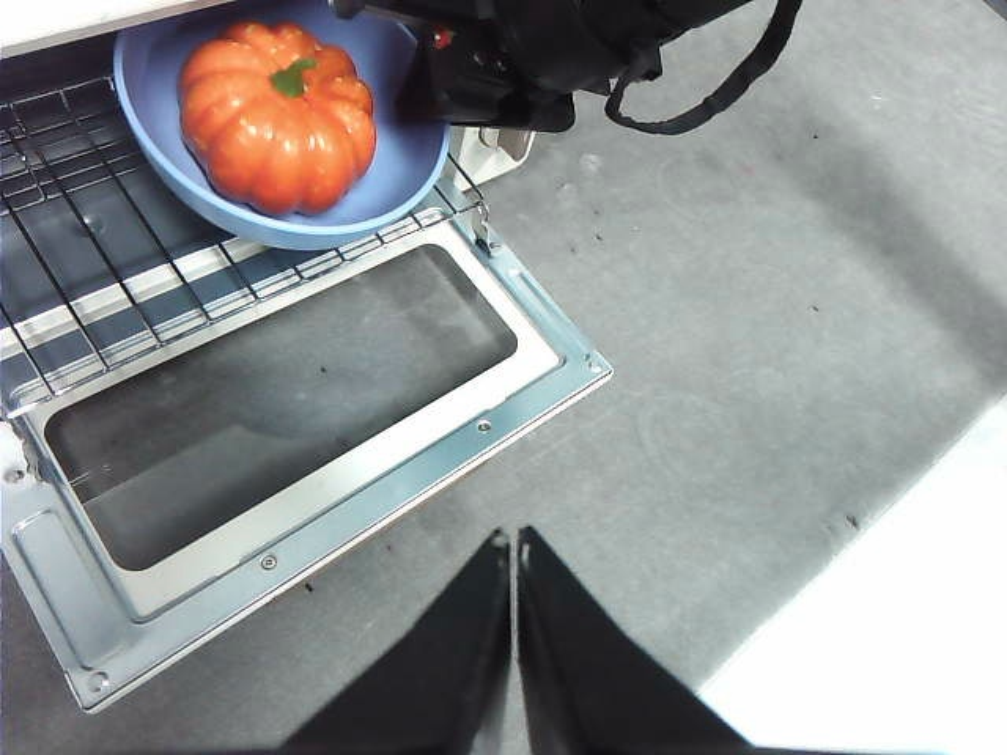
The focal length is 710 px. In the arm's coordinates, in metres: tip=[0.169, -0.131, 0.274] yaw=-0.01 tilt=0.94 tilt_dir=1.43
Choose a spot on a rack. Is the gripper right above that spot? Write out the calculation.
Rack: pixel (95, 238)
Where the gripper would land: (421, 730)
Error right in the picture ≈ -0.190 m
Error up in the picture ≈ 0.225 m
Picture right, in the arm's axes = (cos(yaw), sin(yaw)) = (cos(-0.01), sin(-0.01)) = (1.000, -0.010)
Picture up, in the arm's axes = (-sin(yaw), cos(yaw)) = (0.010, 1.000)
Move = error right × picture right + error up × picture up = -0.190 × (1.000, -0.010) + 0.225 × (0.010, 1.000) = (-0.188, 0.227) m
Goal = tip + move = (0.169, -0.131) + (-0.188, 0.227) = (-0.019, 0.096) m
Length of the move = √((-0.188)² + 0.227²) = 0.295 m
Lined up (within 0.02 m)? 0.295 ≥ 0.02, so no
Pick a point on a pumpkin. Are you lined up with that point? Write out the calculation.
Pumpkin: pixel (276, 115)
Where the gripper would land: (421, 730)
Error right in the picture ≈ -0.087 m
Error up in the picture ≈ 0.215 m
Picture right, in the arm's axes = (cos(yaw), sin(yaw)) = (cos(-0.01), sin(-0.01)) = (1.000, -0.010)
Picture up, in the arm's axes = (-sin(yaw), cos(yaw)) = (0.010, 1.000)
Move = error right × picture right + error up × picture up = -0.087 × (1.000, -0.010) + 0.215 × (0.010, 1.000) = (-0.085, 0.216) m
Goal = tip + move = (0.169, -0.131) + (-0.085, 0.216) = (0.084, 0.085) m
Length of the move = √((-0.085)² + 0.216²) = 0.232 m
Lined up (within 0.02 m)? 0.232 ≥ 0.02, so no
